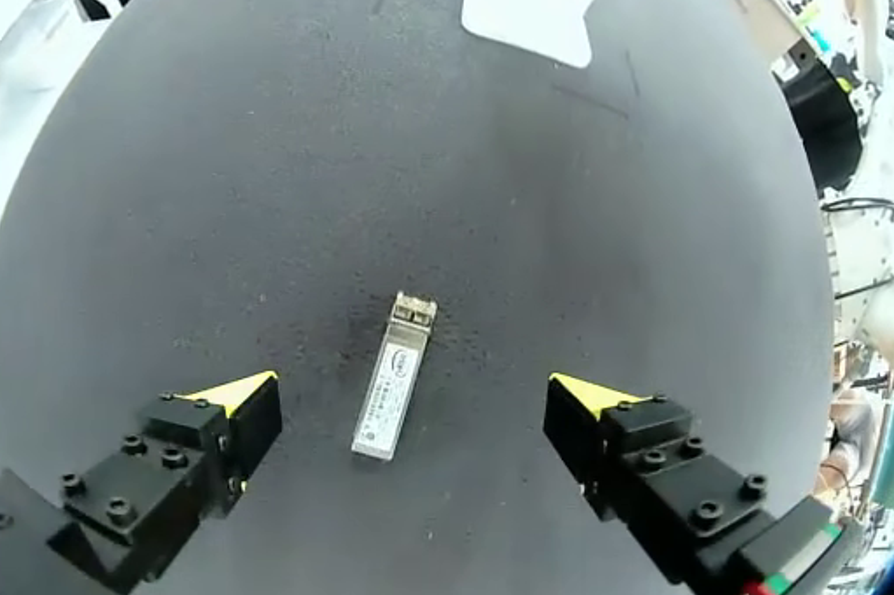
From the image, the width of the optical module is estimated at 14 mm.
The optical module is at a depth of 115 mm.
